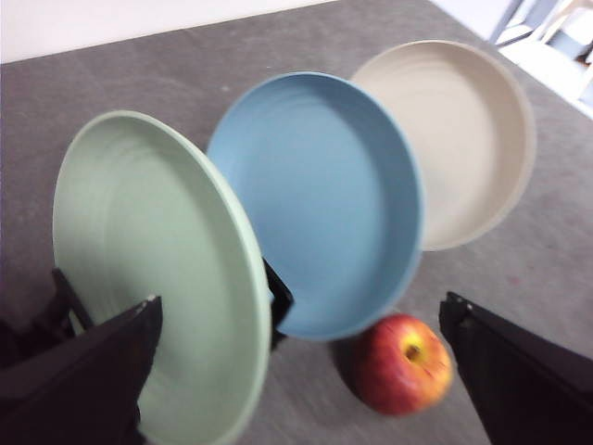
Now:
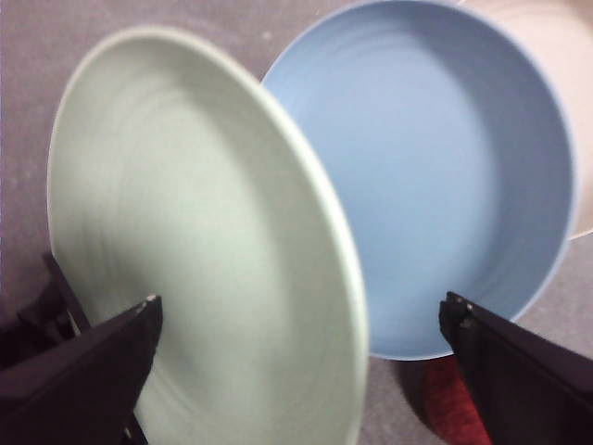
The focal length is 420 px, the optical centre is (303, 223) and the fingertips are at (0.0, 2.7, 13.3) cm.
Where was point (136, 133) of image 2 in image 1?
[119, 177]
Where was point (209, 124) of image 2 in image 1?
[171, 170]
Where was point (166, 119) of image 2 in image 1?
[140, 167]
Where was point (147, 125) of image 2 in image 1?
[127, 172]
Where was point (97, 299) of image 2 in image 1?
[95, 306]
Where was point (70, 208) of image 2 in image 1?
[71, 235]
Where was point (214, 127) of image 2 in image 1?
[174, 172]
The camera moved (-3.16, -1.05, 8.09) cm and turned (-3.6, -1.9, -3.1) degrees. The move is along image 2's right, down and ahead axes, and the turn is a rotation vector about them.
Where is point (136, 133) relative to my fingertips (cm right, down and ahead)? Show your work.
In image 1: (119, 177)
Lens distortion: small
Corrected for the turn = (119, 177) rotated by (3.6, 1.9, 3.1) degrees = (137, 141)
Disparity in y = 141 - 133 = 8 px, too small to triangulate
Depth: about 20.5 cm
Right of the camera = (x - centre x) * depth / focal length = (136 - 303) * 20.5 / 420 = -8.2 cm
Down from the camera = (y - centre y) * depth / focal length = (133 - 223) * 20.5 / 420 = -4.4 cm
Offset = (right, down, depth) - fingertips = (-8.2, -4.4, 20.5) - (0.0, 2.7, 13.3) = (-8.2, -7.1, 7.2) cm
If I closed now, would that point be between the fingertips? no
